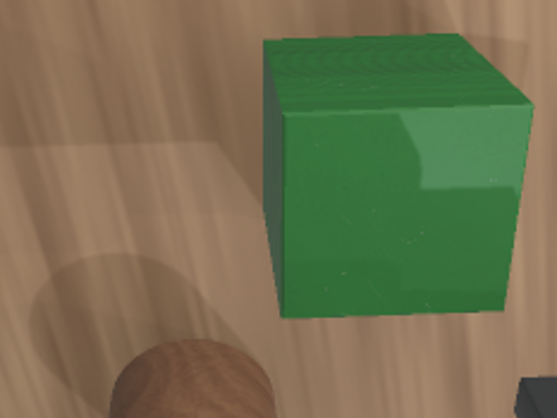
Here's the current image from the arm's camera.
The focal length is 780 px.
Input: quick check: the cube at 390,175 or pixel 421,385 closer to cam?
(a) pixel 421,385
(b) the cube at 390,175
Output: b
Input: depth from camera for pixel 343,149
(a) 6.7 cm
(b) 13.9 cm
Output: b
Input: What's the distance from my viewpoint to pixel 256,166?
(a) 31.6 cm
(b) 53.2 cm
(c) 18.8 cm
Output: c
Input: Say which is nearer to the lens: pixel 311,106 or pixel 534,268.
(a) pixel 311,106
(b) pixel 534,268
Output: a
